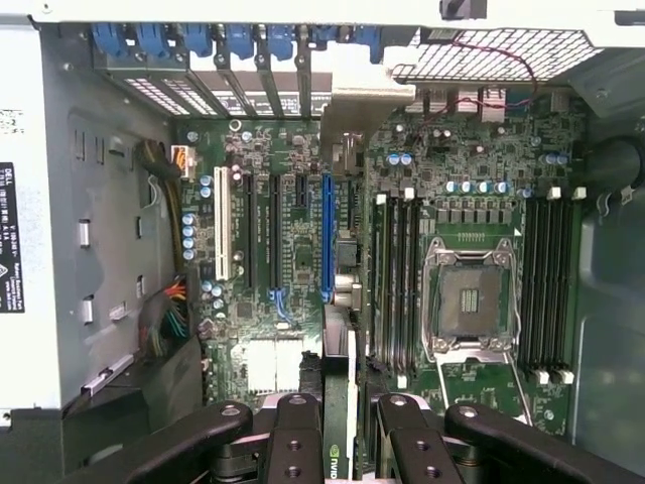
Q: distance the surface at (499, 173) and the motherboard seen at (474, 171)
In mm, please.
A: 21 millimeters
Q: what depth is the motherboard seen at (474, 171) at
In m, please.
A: 0.315 meters
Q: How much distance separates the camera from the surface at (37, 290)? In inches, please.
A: 6.7 inches
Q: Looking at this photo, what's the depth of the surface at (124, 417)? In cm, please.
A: 19.8 centimeters
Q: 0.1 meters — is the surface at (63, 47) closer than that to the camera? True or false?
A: false
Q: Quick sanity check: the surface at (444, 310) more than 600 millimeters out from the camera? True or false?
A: false
